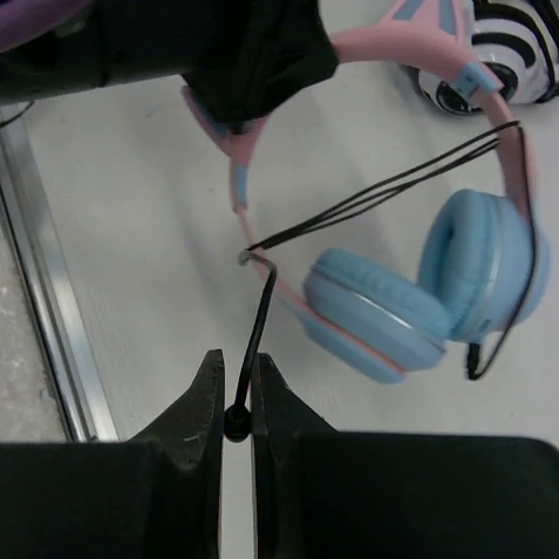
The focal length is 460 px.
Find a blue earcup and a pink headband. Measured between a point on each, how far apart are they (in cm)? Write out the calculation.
Blue earcup: pixel (475, 264), depth ≈ 24.4 cm
Pink headband: pixel (420, 47), depth ≈ 26.0 cm
Gap in the image plane ≈ 12.6 cm
Depth gap = 26.0 - 24.4 = 1.6 cm
Straight-line distance = sqrt(gap in the image plane^2 + depth gap^2) = sqrt(12.6^2 + 1.6^2) = 12.7 cm
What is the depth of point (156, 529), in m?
0.043
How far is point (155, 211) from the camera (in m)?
0.420
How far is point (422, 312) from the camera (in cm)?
23.2
